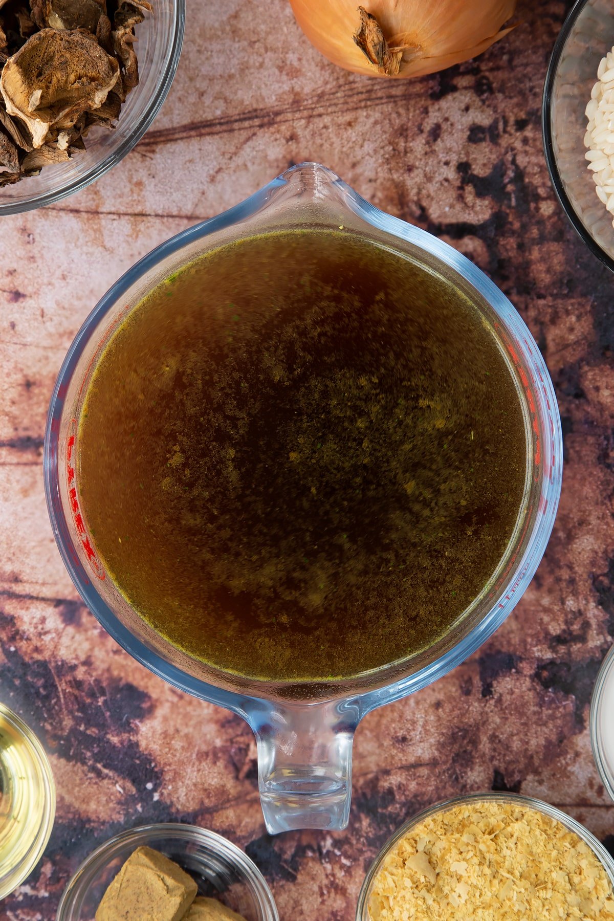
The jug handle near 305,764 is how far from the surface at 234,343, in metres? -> Close to 0.112 metres.
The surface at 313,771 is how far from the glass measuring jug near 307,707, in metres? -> Close to 0.017 metres.
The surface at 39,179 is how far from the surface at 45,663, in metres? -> Close to 0.152 metres.
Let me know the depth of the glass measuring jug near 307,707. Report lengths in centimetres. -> 29.0 centimetres.
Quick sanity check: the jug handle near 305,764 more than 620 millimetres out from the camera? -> No.
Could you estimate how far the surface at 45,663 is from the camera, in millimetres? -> 348 millimetres, roughly.
